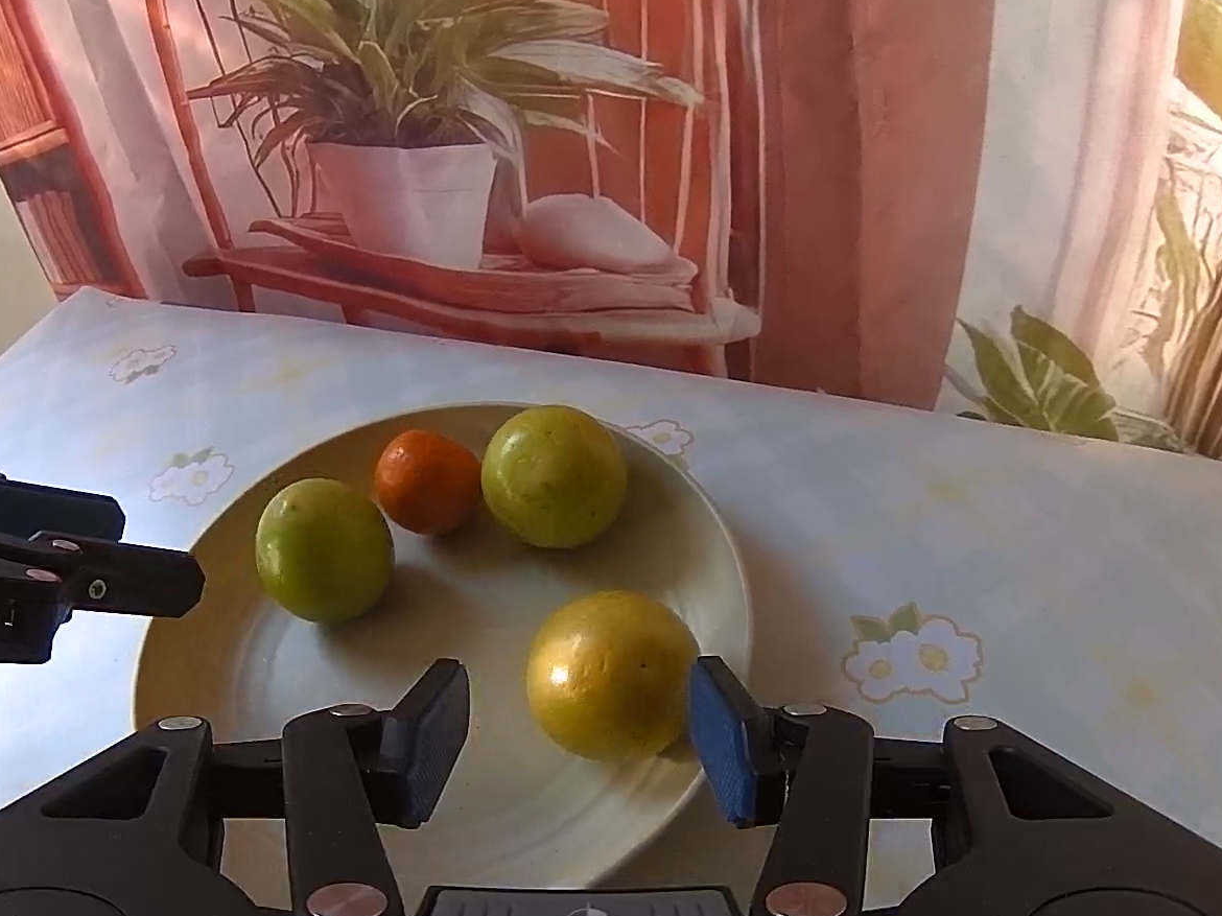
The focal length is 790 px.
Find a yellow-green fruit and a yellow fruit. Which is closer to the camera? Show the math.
Yellow-green fruit: at (553, 471), depth ≈ 24.9 cm
Yellow fruit: at (611, 659), depth ≈ 19.2 cm
Depths: 19.2 < 24.9
Closer: yellow fruit
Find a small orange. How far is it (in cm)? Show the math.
Position in the image: (425, 475)
Edge pixels: (379, 459), (475, 507)
Size in pixels = √((475 - 379)² + (507 - 459)²) = 107 px
True size ≈ 3.7 cm
Depth = focal length · true size / size in pixels = 790 · 3.7 / 107 = 27.3 cm
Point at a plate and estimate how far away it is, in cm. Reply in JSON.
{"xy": [530, 815], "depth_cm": 20.2}
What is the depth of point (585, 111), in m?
0.37
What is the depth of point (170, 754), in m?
0.08
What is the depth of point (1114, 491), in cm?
26.0
